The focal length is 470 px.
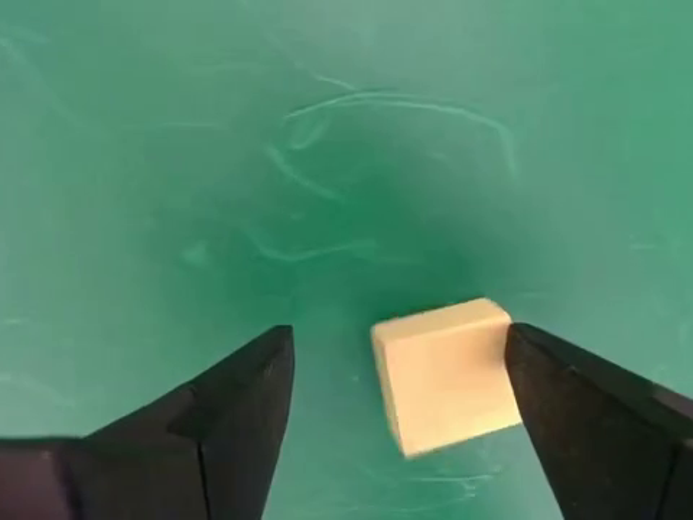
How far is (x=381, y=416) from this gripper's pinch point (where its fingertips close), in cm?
3.5

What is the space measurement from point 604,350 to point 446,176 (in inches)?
2.67

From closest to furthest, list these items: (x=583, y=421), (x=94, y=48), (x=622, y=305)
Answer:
(x=583, y=421) < (x=94, y=48) < (x=622, y=305)

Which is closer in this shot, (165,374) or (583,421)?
(583,421)

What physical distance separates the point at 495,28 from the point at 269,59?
0.053m

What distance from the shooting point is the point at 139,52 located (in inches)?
4.18

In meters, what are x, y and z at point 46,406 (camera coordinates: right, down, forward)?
(-0.083, 0.040, 0.129)

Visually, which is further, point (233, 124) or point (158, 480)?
point (233, 124)

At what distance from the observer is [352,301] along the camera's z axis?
12.4 centimetres

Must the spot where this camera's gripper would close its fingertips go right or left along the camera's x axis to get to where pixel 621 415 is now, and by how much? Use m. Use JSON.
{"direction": "right", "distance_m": 0.027}

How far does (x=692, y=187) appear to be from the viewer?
4.64 inches

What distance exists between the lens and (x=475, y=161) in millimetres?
115

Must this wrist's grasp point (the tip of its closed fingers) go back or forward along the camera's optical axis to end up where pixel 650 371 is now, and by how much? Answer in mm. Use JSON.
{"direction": "forward", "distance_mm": 23}

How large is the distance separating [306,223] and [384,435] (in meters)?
0.066

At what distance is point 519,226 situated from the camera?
0.392 ft

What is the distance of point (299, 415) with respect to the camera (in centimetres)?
13.3

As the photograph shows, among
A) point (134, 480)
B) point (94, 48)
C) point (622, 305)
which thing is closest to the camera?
point (134, 480)

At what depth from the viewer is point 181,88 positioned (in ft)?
0.356

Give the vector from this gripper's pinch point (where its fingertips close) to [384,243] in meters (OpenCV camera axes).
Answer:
(-0.003, -0.024, 0.011)

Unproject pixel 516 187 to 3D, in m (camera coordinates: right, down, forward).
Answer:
(0.043, -0.018, 0.117)

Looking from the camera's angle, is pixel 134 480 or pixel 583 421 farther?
pixel 583 421

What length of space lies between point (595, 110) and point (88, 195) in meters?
0.125

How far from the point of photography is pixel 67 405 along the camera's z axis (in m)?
0.129

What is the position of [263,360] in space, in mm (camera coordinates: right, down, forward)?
(-15, 18, 83)

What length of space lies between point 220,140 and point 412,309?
0.065 metres

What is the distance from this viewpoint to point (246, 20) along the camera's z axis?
10.5 centimetres
